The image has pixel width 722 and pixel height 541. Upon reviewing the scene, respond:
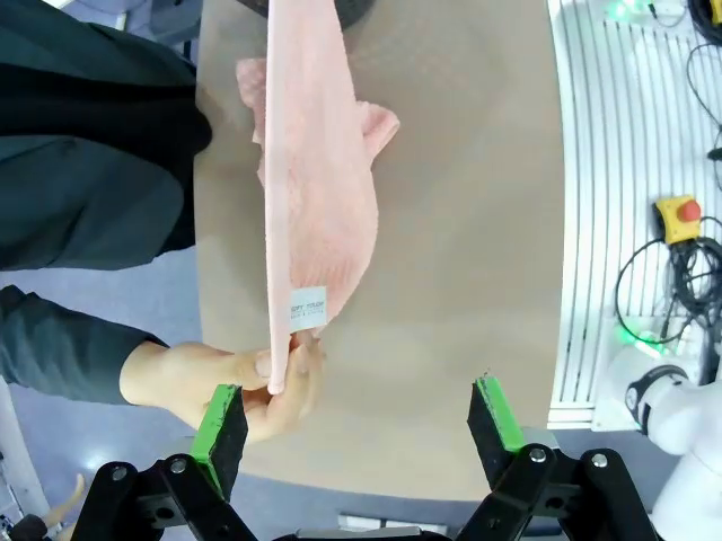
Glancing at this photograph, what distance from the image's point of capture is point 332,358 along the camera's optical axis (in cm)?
64.7

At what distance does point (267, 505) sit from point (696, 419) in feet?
6.353

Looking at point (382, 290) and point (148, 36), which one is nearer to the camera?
point (382, 290)

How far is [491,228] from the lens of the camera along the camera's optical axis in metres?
0.567

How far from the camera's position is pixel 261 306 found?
0.661 meters

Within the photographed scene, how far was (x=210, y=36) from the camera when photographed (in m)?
0.617

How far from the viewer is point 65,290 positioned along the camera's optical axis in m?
1.916

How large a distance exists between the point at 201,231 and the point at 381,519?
1618 mm

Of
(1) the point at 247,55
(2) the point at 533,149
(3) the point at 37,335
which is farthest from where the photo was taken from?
(1) the point at 247,55

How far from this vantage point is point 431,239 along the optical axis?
1.931 feet

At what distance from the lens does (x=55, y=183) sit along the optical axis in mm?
406

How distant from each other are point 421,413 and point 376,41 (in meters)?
0.593

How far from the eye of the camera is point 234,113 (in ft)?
2.054

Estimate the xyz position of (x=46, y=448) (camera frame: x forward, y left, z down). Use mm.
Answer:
(2198, 2314, 1266)

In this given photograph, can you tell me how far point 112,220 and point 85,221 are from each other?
1.99 inches

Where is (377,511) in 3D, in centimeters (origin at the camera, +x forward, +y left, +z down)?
(167.6, -8.2, 108.0)

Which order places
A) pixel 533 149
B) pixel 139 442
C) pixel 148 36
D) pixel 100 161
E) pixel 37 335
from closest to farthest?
pixel 37 335
pixel 100 161
pixel 533 149
pixel 148 36
pixel 139 442

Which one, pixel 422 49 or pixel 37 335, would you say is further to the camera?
pixel 422 49

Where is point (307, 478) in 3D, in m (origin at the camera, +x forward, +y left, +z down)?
(0.691, 0.096, 0.373)

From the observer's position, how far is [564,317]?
2.279 ft

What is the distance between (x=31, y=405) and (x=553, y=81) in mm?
3382

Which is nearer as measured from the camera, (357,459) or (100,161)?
(100,161)

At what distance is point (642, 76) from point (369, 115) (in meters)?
0.561
